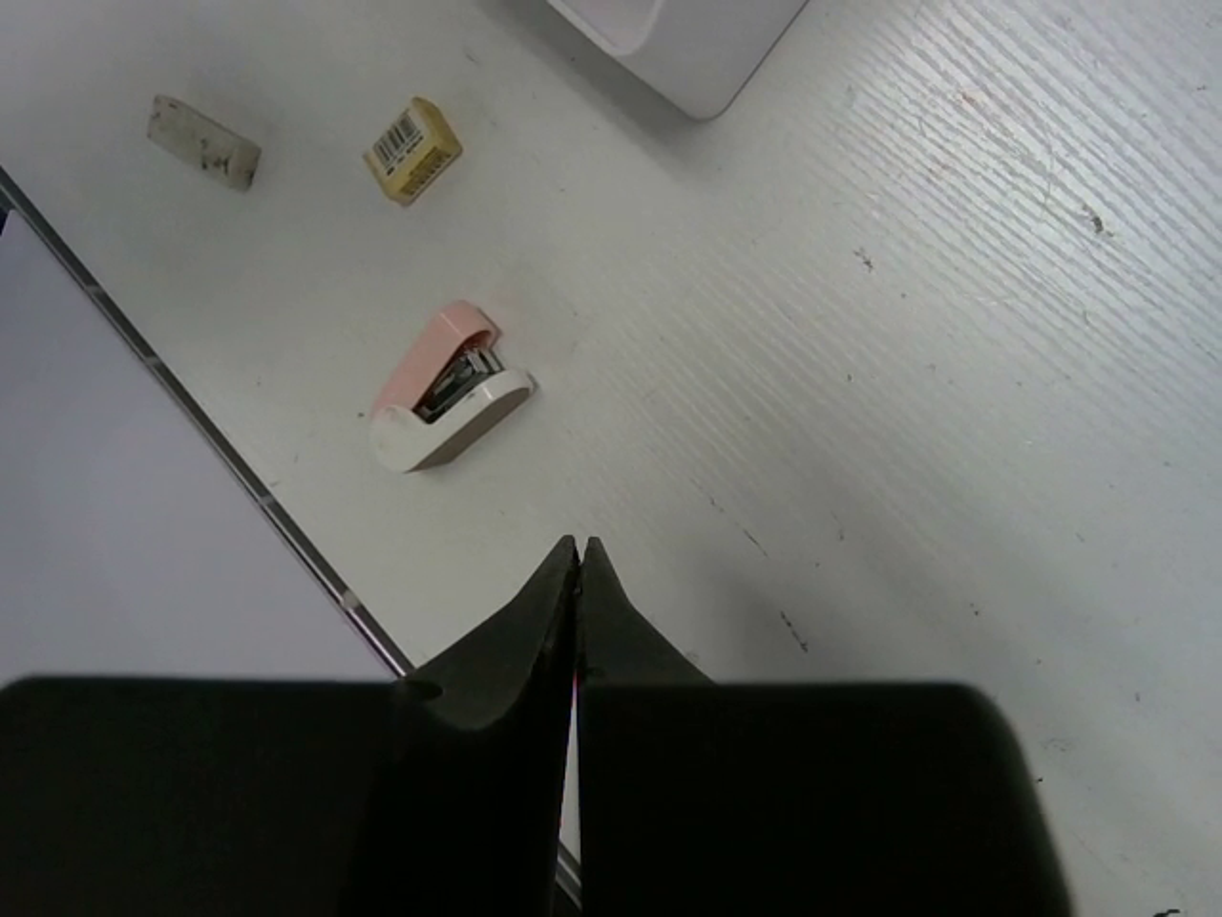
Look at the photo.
Measured along its longest side, the beige eraser seen at 413,151 is about 35 millimeters.
The beige eraser seen at 413,151 is approximately 23 millimeters in width.
The grey-white block seen at 205,144 is roughly 22 millimeters across.
Of the beige eraser seen at 413,151 and the grey-white block seen at 205,144, the lower depth value goes to the beige eraser.
Out of the white-pink stapler seen at 449,388 and the bin seen at 688,48, the one further from the camera is the white-pink stapler.
The distance of the bin seen at 688,48 from the grey-white block seen at 205,144 is about 233 millimeters.
